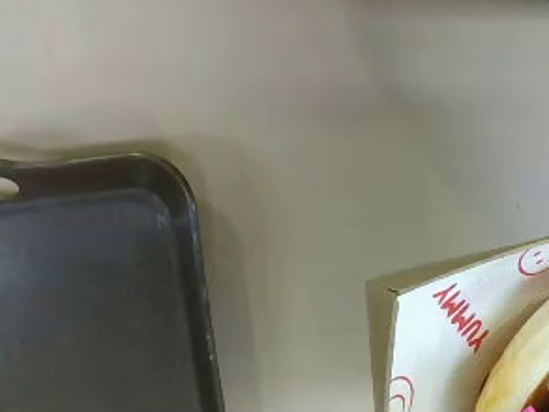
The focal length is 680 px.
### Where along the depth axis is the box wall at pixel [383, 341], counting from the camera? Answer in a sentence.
The image puts the box wall at pixel [383, 341] at a depth of 5.5 inches.

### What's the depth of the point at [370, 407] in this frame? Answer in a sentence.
The camera is separated from the point at [370, 407] by 14.8 inches.

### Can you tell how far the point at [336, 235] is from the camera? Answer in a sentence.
As far as I can tell, the point at [336, 235] is 14.2 inches from the camera.

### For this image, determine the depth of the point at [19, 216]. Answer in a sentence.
From the lens, the point at [19, 216] is about 14.6 inches away.

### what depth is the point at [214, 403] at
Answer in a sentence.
The point at [214, 403] appears at a camera distance of 14.4 inches.

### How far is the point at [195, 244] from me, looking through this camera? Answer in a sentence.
The distance between the lens and the point at [195, 244] is 13.3 inches.

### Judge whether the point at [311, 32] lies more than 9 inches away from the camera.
Yes

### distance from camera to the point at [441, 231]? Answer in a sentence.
Relative to the camera, the point at [441, 231] sits at a depth of 14.1 inches.

